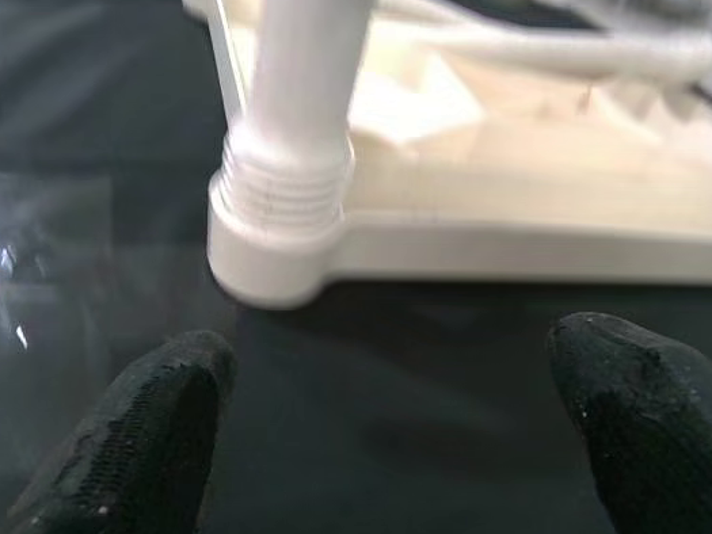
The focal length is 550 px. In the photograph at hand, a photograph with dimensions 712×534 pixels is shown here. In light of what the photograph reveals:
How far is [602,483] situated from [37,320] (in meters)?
0.21

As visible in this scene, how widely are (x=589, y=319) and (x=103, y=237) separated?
9.11 inches

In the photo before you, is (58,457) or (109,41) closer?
(58,457)

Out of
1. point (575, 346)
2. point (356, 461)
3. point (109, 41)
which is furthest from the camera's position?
point (109, 41)

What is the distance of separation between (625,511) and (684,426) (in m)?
0.02

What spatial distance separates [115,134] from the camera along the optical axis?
1.046 ft

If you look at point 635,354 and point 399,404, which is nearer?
point 635,354

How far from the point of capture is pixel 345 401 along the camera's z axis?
22.4 centimetres

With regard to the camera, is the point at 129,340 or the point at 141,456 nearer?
the point at 141,456

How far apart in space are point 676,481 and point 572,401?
2.5 cm

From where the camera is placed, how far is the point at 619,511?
7.8 cm

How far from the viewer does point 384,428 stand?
8.56 inches

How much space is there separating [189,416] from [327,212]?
0.16 m

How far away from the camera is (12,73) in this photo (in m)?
0.34

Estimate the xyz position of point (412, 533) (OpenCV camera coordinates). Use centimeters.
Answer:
(2.0, 9.2, 18.6)

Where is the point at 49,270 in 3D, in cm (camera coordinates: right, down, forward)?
(-13.3, 0.2, 23.8)

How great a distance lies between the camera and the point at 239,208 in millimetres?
224

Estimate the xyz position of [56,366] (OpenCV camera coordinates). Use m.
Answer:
(-0.112, 0.037, 0.204)

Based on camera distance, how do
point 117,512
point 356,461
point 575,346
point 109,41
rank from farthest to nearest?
1. point 109,41
2. point 356,461
3. point 575,346
4. point 117,512

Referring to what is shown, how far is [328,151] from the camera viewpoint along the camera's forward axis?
0.21 metres

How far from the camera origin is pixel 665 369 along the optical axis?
0.232 ft

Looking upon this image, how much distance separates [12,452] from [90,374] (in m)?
0.04

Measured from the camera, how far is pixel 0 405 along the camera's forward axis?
7.42 inches
